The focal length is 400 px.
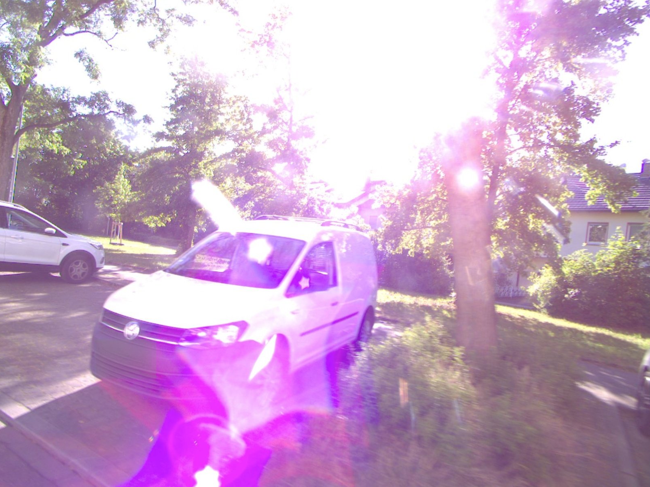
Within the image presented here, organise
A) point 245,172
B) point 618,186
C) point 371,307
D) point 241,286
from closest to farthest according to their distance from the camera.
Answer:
point 241,286 < point 371,307 < point 618,186 < point 245,172

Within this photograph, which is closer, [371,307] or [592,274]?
[371,307]

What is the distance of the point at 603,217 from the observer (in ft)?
87.6

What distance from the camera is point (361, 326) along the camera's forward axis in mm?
5661

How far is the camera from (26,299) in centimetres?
707

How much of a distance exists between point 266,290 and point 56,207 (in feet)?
219

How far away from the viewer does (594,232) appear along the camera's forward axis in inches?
1076

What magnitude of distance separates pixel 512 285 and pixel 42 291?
28616mm

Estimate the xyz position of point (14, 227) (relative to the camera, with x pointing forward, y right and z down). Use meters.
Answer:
(8.92, -7.17, -0.37)

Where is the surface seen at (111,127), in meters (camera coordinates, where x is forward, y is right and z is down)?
(13.58, -7.38, -3.85)

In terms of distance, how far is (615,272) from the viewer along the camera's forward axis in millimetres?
15518

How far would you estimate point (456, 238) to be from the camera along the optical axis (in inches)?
175

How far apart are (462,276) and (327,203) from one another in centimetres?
1455

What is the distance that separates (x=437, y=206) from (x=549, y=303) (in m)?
6.53

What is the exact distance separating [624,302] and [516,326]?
21.1 feet

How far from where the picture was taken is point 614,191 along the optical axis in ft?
40.5

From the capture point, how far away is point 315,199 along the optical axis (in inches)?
733

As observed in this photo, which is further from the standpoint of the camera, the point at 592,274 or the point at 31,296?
the point at 592,274

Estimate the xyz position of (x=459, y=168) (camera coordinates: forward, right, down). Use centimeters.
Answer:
(430, 141, -76)

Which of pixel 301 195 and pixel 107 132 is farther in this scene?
pixel 301 195

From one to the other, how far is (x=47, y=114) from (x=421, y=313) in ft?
43.1

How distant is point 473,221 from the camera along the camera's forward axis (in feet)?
14.1

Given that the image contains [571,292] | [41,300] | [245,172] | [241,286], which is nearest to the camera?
[241,286]
